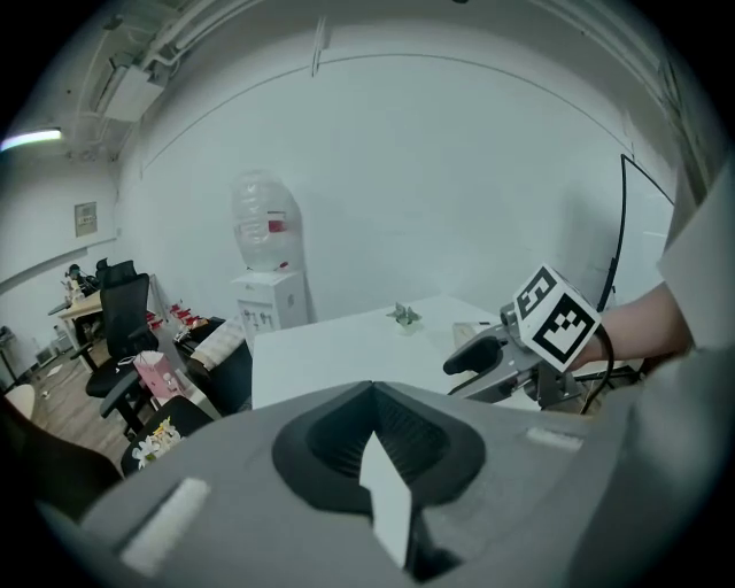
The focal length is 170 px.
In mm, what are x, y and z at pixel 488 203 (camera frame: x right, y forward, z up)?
(591, 695, 454)

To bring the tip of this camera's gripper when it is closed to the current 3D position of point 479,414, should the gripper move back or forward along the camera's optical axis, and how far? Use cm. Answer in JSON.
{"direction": "back", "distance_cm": 5.2}

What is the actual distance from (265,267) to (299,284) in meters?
0.211

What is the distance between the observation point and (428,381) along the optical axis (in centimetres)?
35.5

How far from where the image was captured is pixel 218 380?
73.9 centimetres

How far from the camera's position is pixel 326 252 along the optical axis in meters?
0.923

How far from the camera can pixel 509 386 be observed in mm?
142

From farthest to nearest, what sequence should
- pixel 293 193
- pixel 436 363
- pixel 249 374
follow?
1. pixel 249 374
2. pixel 293 193
3. pixel 436 363

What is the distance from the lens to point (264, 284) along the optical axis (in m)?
0.731

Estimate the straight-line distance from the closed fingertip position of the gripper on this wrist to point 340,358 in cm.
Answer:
34.4

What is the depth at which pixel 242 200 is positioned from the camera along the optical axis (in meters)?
0.624

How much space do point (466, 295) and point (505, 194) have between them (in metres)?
0.572

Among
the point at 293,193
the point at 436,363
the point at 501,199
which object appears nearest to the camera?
the point at 436,363

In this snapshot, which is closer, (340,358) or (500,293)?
(340,358)

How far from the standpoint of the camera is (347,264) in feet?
3.053

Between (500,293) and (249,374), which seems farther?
(249,374)

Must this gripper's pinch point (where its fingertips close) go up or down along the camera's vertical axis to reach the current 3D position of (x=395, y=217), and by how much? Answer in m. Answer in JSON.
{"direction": "up", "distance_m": 0.439}

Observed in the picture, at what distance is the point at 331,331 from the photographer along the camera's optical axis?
54.3 cm

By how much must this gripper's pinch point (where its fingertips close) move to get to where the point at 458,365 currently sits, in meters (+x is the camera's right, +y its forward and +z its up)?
(0.132, 0.132, -0.056)

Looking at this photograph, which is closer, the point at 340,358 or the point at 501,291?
the point at 340,358

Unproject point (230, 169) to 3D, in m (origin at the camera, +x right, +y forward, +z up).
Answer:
(-0.919, 0.809, 0.840)

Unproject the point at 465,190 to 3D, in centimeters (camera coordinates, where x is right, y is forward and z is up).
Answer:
(46.7, 69.5, 51.1)

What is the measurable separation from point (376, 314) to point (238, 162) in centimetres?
127.7

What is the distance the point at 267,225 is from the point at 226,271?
2.407 feet

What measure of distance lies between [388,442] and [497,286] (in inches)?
40.46

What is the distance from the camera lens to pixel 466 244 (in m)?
0.787

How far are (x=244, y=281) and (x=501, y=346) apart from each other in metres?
0.970
